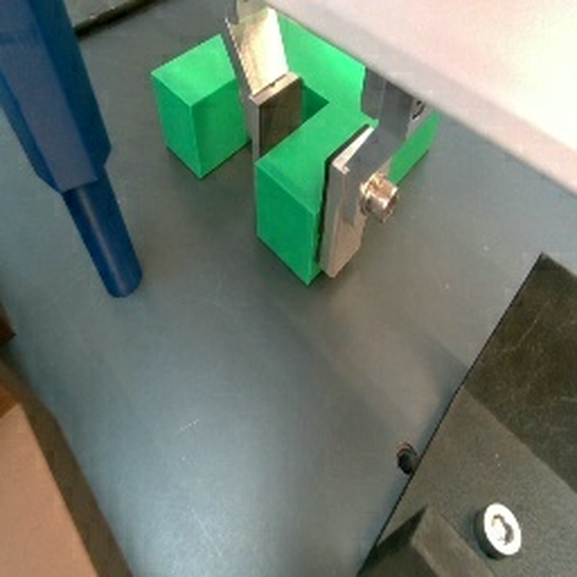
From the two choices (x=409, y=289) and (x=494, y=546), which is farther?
(x=409, y=289)

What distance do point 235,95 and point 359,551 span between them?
148mm

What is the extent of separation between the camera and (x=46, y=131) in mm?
91

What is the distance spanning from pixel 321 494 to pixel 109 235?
0.314 feet

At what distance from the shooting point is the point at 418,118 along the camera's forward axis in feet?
0.332

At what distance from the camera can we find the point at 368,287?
0.146 meters

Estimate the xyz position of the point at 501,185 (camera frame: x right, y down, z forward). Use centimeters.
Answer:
(11.1, -4.0, 17.7)

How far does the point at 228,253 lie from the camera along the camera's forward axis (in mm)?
153

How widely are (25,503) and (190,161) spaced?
126mm

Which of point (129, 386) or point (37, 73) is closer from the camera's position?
point (37, 73)

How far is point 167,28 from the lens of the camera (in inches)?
9.63

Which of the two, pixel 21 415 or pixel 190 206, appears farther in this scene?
pixel 190 206

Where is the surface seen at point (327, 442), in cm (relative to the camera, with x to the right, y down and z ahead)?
(1.5, 3.8, 11.6)

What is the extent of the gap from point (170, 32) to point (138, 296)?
170 millimetres

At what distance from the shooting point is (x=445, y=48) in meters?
0.063

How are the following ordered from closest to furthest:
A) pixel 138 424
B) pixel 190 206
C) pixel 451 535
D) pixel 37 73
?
1. pixel 451 535
2. pixel 37 73
3. pixel 138 424
4. pixel 190 206

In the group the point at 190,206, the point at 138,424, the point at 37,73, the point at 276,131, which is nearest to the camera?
the point at 37,73

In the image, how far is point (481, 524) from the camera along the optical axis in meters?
0.095

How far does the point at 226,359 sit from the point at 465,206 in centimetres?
12.6

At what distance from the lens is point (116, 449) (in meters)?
0.114

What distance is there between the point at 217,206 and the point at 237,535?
0.106 metres

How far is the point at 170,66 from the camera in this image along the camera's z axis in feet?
0.543

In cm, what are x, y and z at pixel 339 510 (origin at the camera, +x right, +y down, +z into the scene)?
(1.8, 5.0, 10.7)
